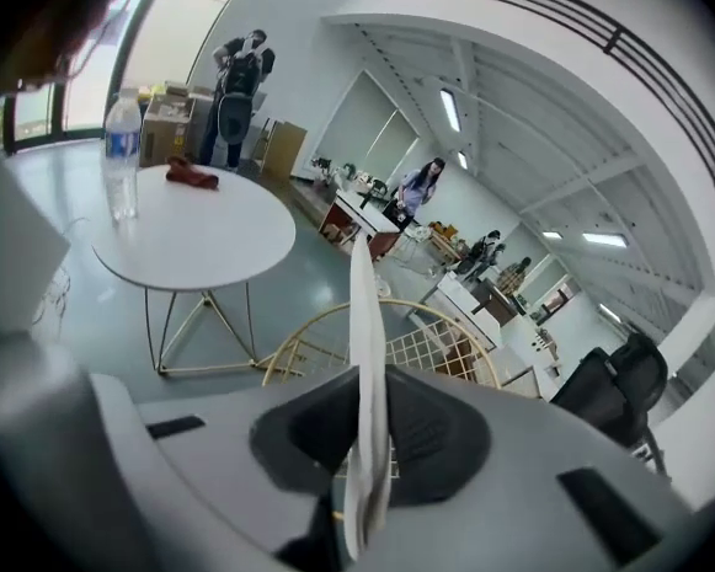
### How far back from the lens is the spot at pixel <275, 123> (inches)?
70.7 inches

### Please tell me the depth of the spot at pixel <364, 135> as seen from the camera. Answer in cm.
350.8 centimeters

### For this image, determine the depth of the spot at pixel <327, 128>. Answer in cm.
286.6 centimeters

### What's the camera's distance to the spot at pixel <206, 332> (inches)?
29.2 inches

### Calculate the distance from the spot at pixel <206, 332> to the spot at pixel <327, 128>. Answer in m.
3.868 meters

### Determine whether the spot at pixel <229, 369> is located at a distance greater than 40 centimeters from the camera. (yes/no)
yes

